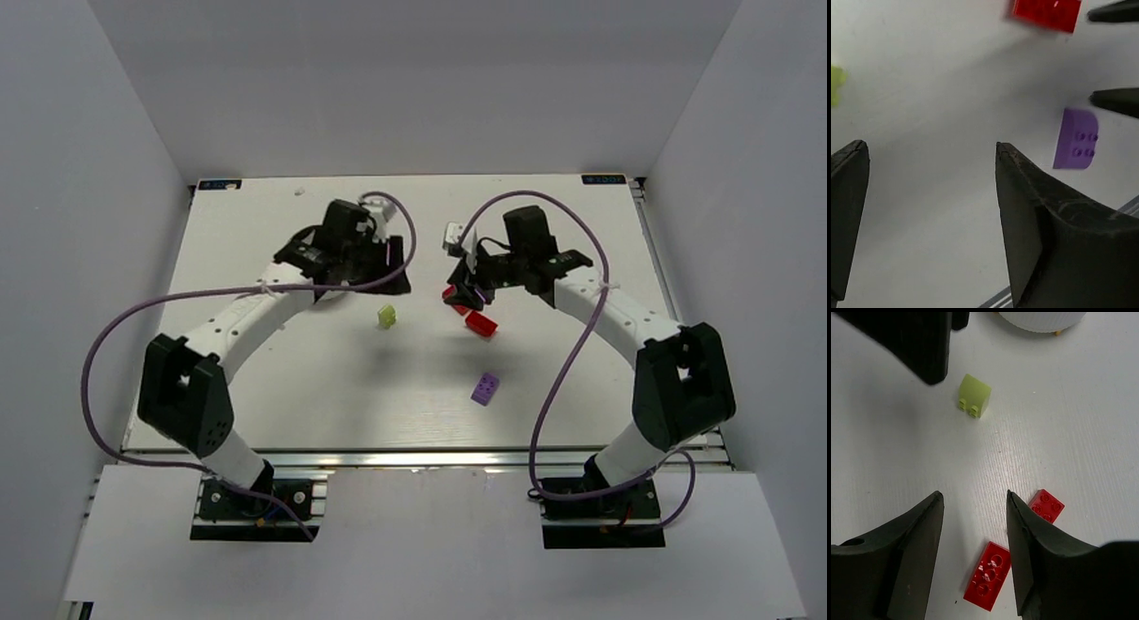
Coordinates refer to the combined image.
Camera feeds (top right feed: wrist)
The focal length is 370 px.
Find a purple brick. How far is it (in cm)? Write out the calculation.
Location: (1076, 138)
Opposite edges: (1072, 169), (1083, 109)
Size in the image = √((1083 - 1072)² + (169 - 109)²) = 61 px
Real size ≈ 6.1 cm
Depth = focal length × real size / size in the image = 370 × 6.1 / 61 = 37.0 cm
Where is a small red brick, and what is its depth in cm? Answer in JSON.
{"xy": [1047, 5], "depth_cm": 31.5}
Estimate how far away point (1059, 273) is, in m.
0.066
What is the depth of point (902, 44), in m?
0.294
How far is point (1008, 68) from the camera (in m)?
0.334
